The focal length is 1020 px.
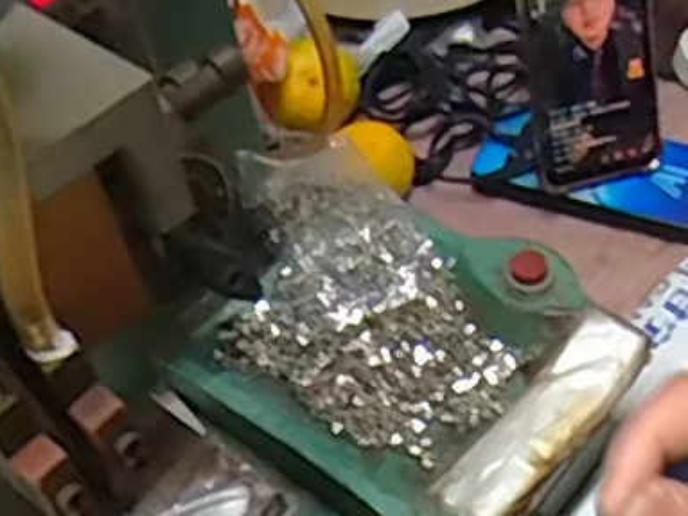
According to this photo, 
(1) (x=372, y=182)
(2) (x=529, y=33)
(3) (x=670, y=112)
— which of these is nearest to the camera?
(1) (x=372, y=182)

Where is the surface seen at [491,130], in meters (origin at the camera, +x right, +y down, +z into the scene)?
(0.097, -0.083, 0.664)

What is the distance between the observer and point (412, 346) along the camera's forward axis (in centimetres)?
50.6

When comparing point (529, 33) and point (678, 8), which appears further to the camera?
point (678, 8)

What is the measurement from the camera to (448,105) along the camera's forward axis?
0.68 meters

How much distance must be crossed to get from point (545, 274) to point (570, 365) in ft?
0.17

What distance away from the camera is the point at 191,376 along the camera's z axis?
49.7 cm

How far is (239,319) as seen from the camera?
51.7cm

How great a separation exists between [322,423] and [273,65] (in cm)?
26.2

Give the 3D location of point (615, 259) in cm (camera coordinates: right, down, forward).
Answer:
(16.5, 0.1, 60.6)

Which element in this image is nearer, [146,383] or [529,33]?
[146,383]

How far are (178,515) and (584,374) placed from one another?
226 millimetres

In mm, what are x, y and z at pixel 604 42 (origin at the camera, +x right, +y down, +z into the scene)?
(152, -126, 586)

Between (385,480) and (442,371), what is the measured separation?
0.232ft

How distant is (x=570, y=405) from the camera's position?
0.46 metres

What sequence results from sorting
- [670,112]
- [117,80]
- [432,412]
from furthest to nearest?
[670,112], [432,412], [117,80]

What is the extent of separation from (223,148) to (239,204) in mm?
37

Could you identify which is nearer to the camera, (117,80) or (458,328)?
(117,80)

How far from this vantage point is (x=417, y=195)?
0.66m

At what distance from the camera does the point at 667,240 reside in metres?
0.61

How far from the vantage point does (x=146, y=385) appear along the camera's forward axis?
1.715 ft

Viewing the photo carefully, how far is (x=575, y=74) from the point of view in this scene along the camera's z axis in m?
0.59

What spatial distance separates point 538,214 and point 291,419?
242mm
